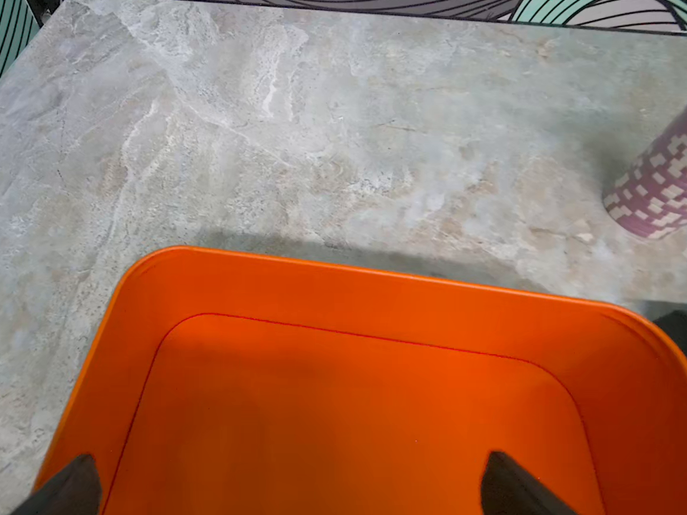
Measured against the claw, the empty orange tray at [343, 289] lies right.
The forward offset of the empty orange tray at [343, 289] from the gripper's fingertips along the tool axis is 2.5 in.
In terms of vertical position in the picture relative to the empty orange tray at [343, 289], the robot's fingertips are further down.
